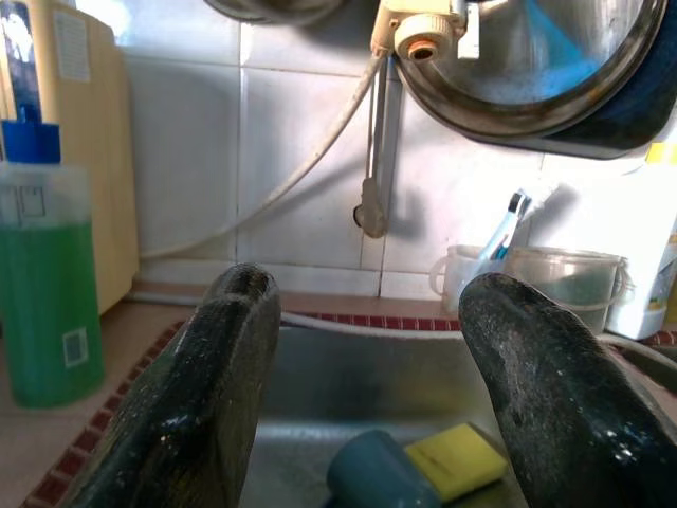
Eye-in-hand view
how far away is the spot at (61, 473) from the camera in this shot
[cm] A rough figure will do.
25 centimetres

